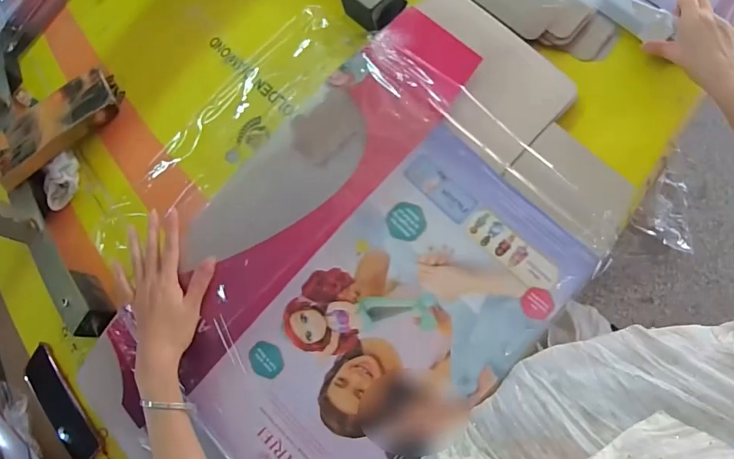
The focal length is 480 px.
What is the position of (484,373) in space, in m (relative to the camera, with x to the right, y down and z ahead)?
(0.096, 0.127, 0.390)

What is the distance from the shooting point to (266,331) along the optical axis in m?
0.44

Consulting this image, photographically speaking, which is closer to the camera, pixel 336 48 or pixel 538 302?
pixel 538 302

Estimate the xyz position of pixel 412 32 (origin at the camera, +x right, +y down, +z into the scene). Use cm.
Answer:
(4.3, -20.2, 46.0)

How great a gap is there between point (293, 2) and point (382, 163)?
0.29 m

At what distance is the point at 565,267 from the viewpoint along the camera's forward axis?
0.39 m

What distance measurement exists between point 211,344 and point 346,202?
0.20 m

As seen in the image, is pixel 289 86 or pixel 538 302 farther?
pixel 289 86

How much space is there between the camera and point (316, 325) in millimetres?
434

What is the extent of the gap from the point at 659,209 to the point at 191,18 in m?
1.20

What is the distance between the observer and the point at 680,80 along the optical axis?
1.489 feet

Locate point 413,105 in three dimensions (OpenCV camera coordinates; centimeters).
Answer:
(4.3, -11.8, 44.2)

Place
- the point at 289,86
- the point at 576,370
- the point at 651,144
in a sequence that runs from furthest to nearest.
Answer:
1. the point at 289,86
2. the point at 651,144
3. the point at 576,370

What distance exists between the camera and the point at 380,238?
434 mm

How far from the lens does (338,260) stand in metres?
0.44

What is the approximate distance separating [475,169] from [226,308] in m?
0.27

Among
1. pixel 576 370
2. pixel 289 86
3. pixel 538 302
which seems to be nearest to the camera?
pixel 576 370

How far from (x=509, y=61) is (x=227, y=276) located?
35.3 cm

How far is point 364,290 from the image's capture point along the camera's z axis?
43.0 centimetres

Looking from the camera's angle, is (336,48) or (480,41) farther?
(336,48)

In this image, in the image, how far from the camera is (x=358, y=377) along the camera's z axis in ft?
1.36

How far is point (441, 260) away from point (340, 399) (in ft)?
0.52

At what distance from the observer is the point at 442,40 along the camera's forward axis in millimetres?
451
